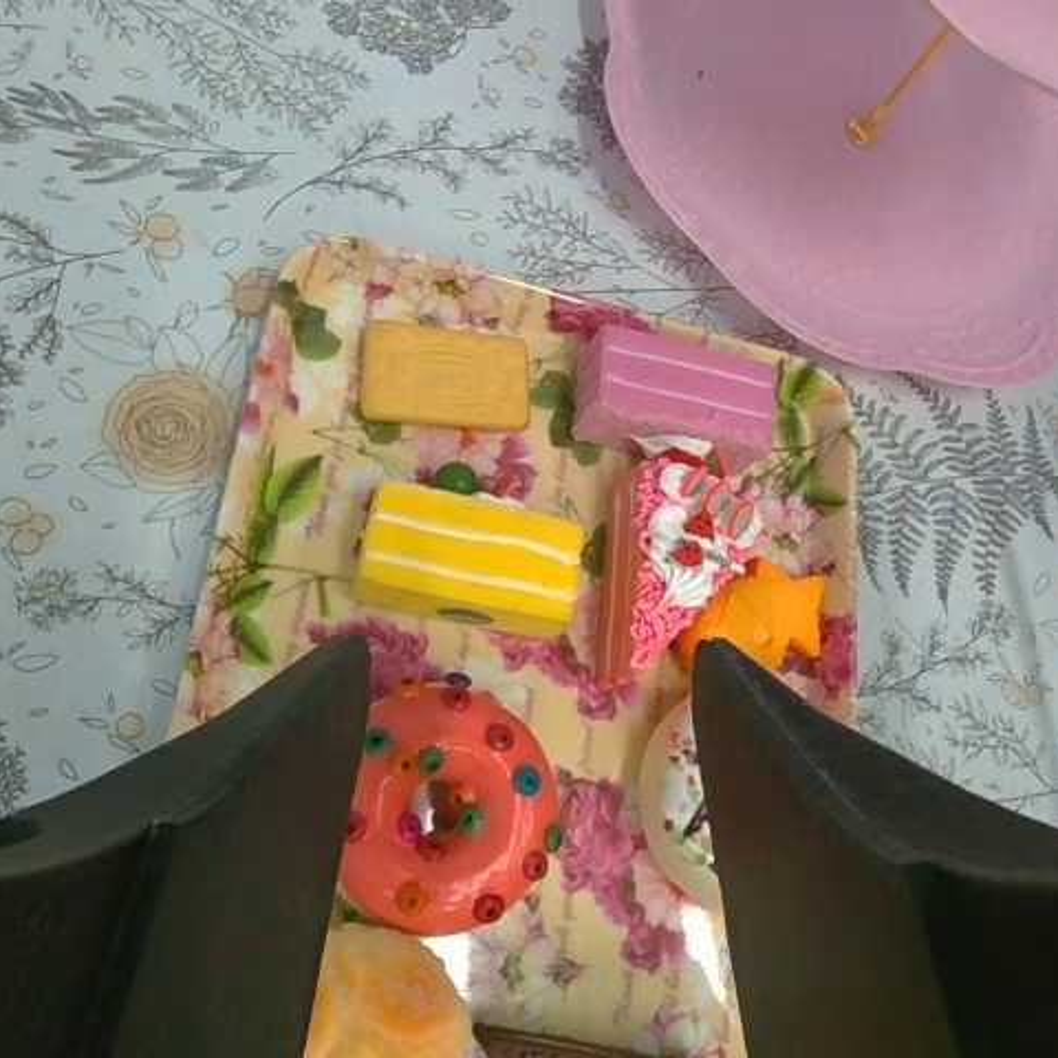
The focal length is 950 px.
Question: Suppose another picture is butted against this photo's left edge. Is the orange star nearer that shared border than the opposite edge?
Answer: no

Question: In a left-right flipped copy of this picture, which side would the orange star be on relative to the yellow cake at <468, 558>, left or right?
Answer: left

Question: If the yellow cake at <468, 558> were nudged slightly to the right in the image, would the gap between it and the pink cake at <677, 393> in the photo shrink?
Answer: yes

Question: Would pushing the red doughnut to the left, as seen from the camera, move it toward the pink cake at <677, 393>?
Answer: no

